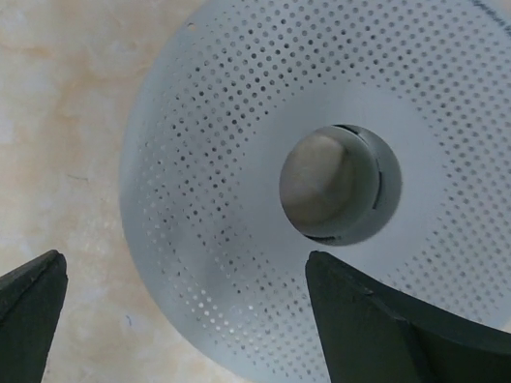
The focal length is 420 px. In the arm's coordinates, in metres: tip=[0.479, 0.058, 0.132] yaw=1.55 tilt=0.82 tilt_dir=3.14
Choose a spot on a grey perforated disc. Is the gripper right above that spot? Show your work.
Grey perforated disc: pixel (377, 47)
Where the gripper would land: (191, 241)
Gap right in the picture ~ 0.080 m
Gap up in the picture ~ 0.085 m
Picture right, in the arm's axes = (cos(yaw), sin(yaw)) = (cos(1.55), sin(1.55)) = (0.021, 1.000)
Picture up, in the arm's axes = (-sin(yaw), cos(yaw)) = (-1.000, 0.021)
Move = gap right * picture right + gap up * picture up = 0.080 * (0.021, 1.000) + 0.085 * (-1.000, 0.021) = (-0.083, 0.082) m
Goal = tip + move = (0.479, 0.058) + (-0.083, 0.082) = (0.396, 0.140) m
Distance to move = sqrt((-0.083)**2 + 0.082**2) = 0.117 m
Lined up (within 0.02 m)? 0.117 >= 0.02, so no
